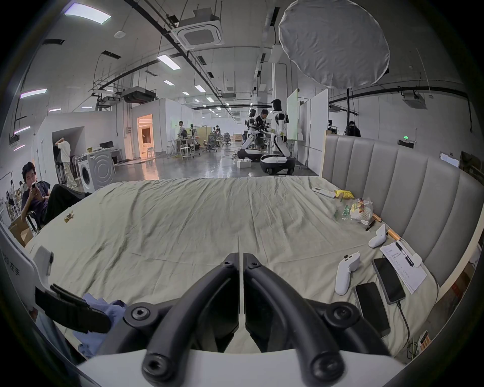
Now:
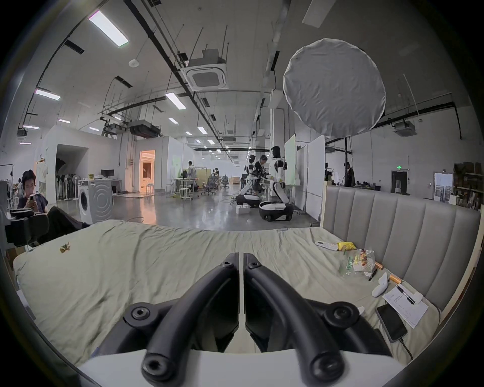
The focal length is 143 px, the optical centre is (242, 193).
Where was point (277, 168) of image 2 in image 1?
[278, 121]
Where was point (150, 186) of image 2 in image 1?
[150, 150]
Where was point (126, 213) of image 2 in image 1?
[128, 178]
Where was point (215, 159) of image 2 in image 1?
[215, 117]
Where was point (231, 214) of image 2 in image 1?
[232, 169]
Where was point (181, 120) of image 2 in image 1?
[176, 80]
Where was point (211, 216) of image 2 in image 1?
[214, 173]
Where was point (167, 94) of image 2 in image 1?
[159, 57]
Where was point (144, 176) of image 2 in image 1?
[144, 142]
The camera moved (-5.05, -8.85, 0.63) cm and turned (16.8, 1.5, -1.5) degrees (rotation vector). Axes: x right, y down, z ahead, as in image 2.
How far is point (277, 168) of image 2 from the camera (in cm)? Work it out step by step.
Match in image 1: (278, 121)
Lens distortion: too large to triangulate
Depth ≈ 278.8 cm
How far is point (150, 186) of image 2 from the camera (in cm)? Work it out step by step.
Match in image 1: (150, 150)
Lens distortion: too large to triangulate
Depth ≈ 592.7 cm
